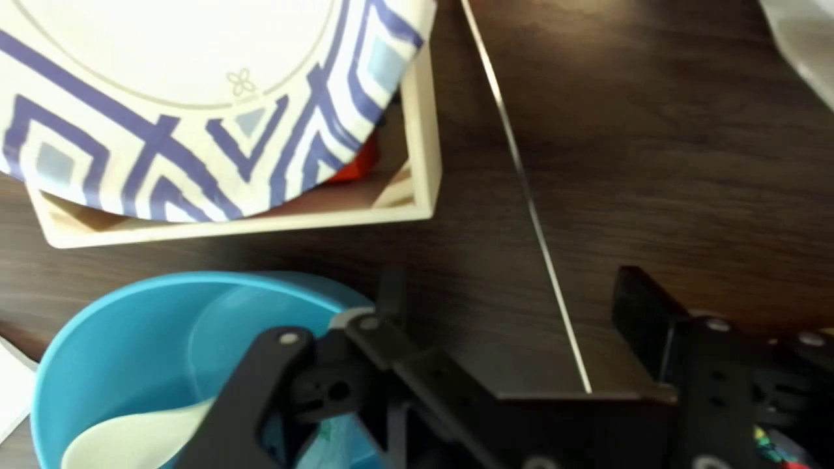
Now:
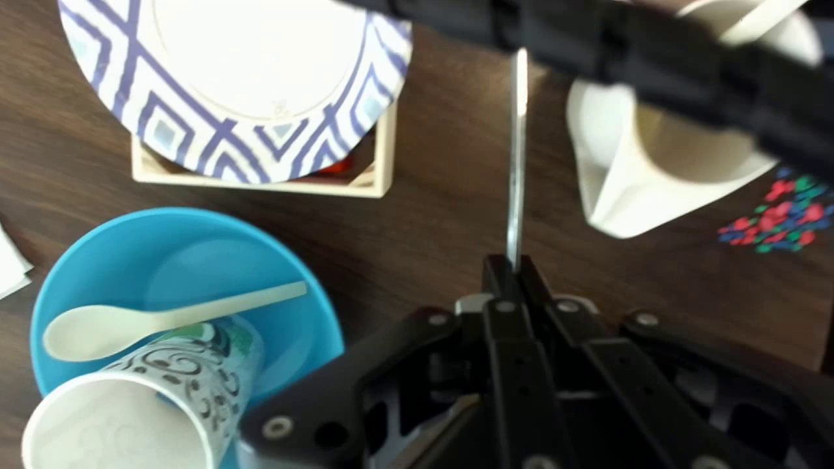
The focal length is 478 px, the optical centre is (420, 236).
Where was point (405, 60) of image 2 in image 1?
out of view
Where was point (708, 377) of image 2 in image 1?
on the gripper
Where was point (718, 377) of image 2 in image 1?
on the gripper
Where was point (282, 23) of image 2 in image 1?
out of view
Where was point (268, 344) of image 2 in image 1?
hidden
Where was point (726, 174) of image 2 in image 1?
out of view
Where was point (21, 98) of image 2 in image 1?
out of view
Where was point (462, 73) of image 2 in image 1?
out of view
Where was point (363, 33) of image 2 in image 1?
out of view
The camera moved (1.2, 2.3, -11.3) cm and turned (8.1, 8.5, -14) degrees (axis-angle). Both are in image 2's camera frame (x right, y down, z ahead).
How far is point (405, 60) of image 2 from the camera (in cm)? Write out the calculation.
Same point in image 1: out of view, so can't triangulate
Depth by eye ≈ 22.3 cm
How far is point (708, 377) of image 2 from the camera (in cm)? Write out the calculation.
Same point in image 1: it moves with the camera, so can't triangulate
Depth by eye ≈ 10.5 cm
